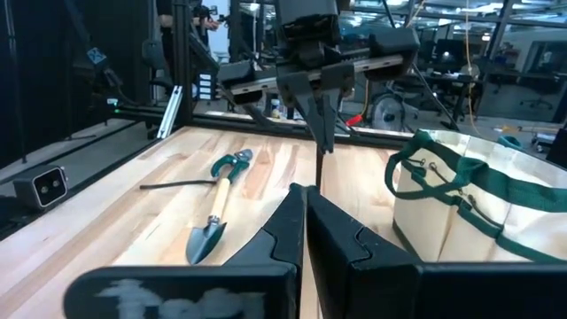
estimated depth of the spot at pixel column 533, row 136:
149.9 inches
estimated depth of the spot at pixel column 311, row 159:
25.2 inches
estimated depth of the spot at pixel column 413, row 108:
149.6 inches
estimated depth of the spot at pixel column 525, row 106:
171.9 inches
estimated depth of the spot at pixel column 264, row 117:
30.4 inches
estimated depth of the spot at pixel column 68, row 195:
16.5 inches
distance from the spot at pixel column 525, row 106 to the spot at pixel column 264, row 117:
207.3 inches
